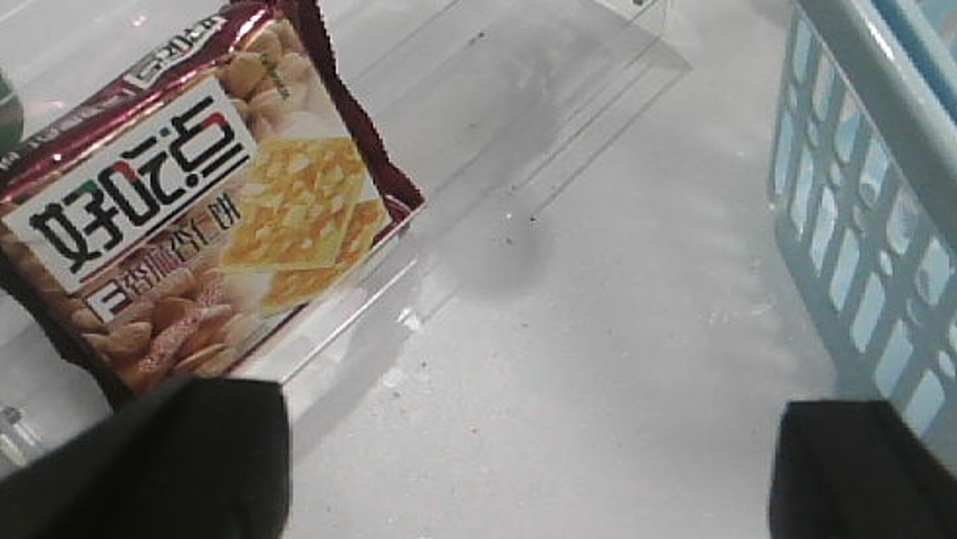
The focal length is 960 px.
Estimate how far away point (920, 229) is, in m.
0.284
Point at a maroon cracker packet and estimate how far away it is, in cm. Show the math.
Pixel: (166, 223)
Edge pixels: (37, 318), (352, 96)
Span in the image = √((352 − 37)² + (318 − 96)²) = 385 px
Actual span ≈ 13.6 cm
Distance from the camera = focal length × actual span ÷ span in the image = 960 × 13.6 ÷ 385 = 33.9 cm
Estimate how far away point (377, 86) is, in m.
0.487
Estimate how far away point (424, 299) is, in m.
0.418
